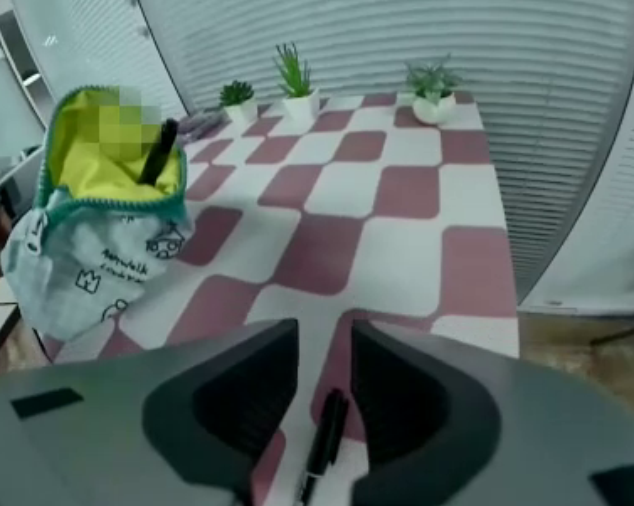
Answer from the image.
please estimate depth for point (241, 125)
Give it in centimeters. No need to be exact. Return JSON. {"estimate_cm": 46}
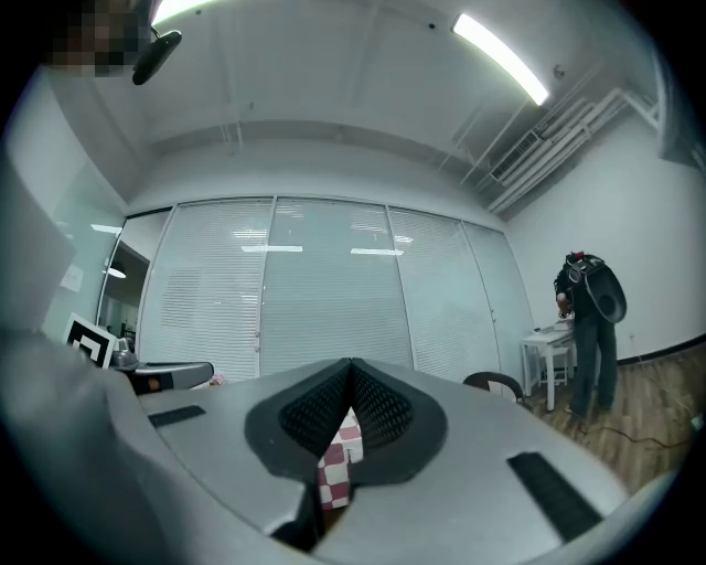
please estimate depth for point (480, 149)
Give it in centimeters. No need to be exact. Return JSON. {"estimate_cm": 163}
